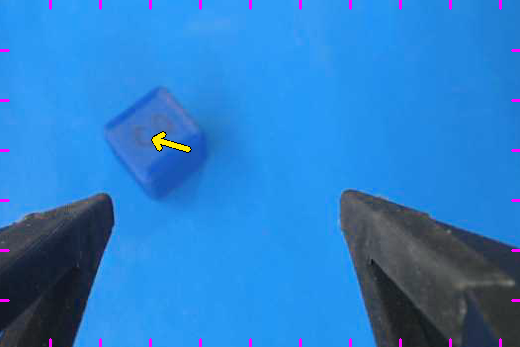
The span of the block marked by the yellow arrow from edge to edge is 4.3 cm.
